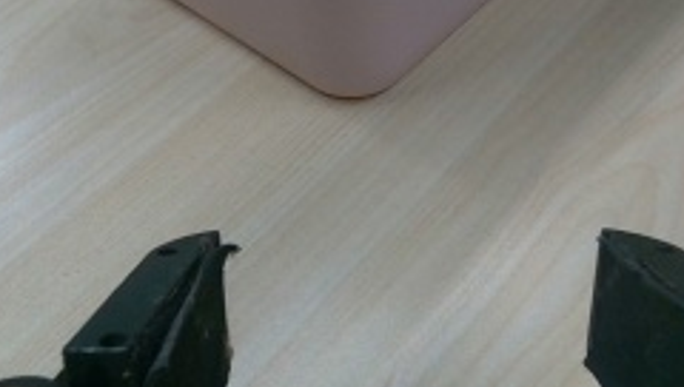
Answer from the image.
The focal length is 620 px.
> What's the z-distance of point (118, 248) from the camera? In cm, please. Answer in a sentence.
The distance from the camera to point (118, 248) comes out to 18.4 cm.
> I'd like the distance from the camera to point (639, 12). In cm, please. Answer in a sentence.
Looking through the camera, point (639, 12) is about 22.3 cm away.
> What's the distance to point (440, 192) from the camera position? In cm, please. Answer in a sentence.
The estimated depth of point (440, 192) from the camera is 18.5 cm.
